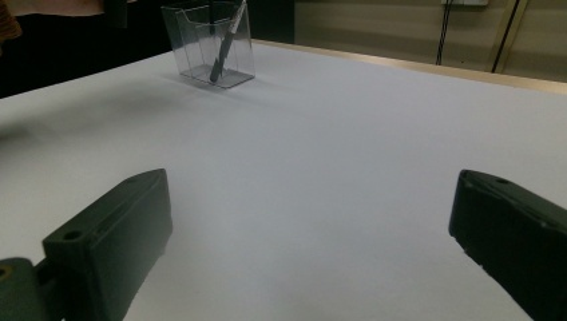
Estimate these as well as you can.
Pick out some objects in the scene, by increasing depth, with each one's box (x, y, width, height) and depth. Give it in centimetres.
1. gray pen: [210, 0, 36, 83], 38.1 cm
2. clear plastic pen holder: [162, 1, 93, 87], 38.1 cm

